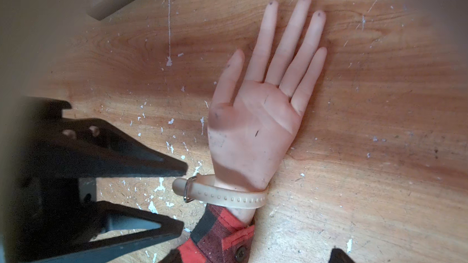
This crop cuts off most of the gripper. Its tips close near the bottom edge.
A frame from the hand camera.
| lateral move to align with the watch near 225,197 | left: 1 inch |
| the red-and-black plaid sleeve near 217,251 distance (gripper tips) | 4 inches |
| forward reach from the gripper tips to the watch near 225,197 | 3 inches |
